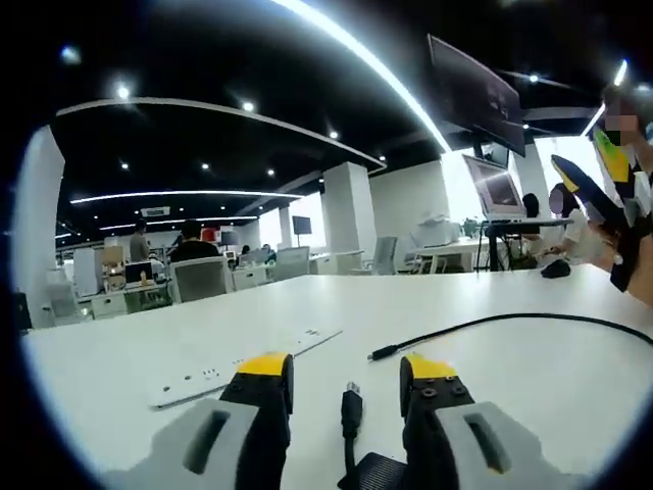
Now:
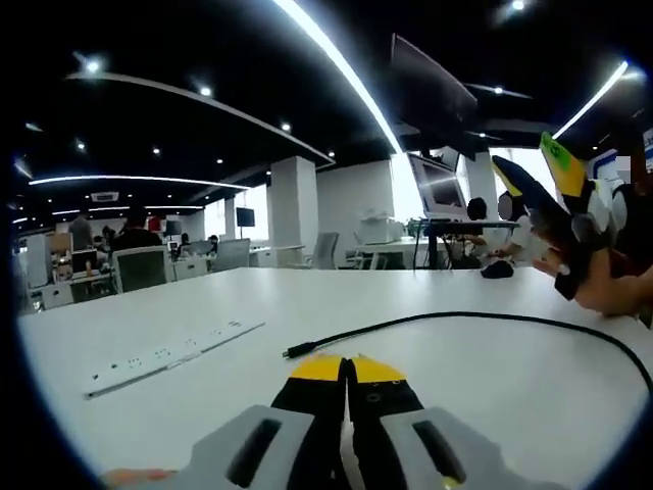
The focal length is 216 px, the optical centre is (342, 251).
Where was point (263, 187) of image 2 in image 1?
[317, 194]
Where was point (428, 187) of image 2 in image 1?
[482, 185]
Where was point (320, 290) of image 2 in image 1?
[389, 296]
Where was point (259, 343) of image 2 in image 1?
[339, 349]
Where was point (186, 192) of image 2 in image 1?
[239, 203]
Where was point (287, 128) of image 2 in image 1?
[335, 135]
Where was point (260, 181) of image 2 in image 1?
[313, 189]
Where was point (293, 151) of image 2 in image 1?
[343, 158]
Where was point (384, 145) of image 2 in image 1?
[433, 145]
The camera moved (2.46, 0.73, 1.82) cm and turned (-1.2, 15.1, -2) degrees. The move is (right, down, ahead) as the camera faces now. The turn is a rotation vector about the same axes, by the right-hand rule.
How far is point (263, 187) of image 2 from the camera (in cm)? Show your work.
In image 1: (317, 194)
Lens distortion: small
Without the rotation = (317, 194) rotated by (1.2, -15.1, 2) degrees = (258, 183)
Parallax in x = 258 - 263 = -5 px, too small to triangulate
Depth by eye ≈ 516.1 cm
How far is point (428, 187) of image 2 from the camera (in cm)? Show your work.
In image 1: (482, 185)
Lens distortion: too large to triangulate
Depth by eye ≈ 65.9 cm
